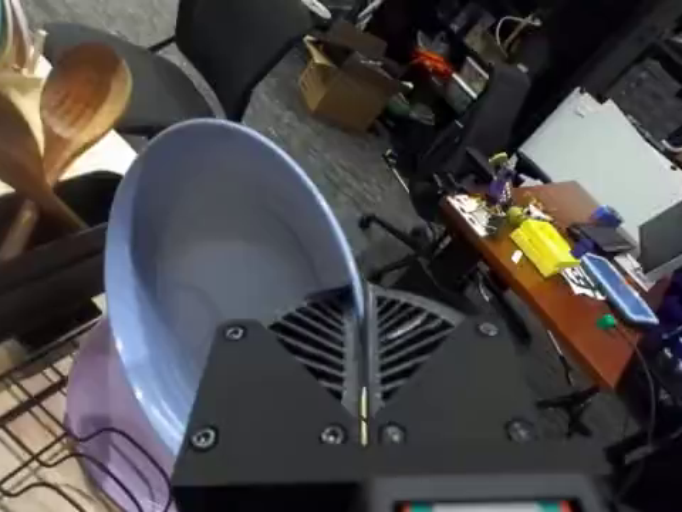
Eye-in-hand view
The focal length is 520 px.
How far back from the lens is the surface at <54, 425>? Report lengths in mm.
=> 413 mm
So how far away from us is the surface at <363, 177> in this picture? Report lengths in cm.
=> 309.6 cm
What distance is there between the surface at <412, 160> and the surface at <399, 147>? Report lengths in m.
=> 0.172 m
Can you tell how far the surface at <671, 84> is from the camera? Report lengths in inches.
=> 120.7 in
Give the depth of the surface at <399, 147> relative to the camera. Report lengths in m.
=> 3.746 m
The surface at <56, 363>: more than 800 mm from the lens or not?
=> nope
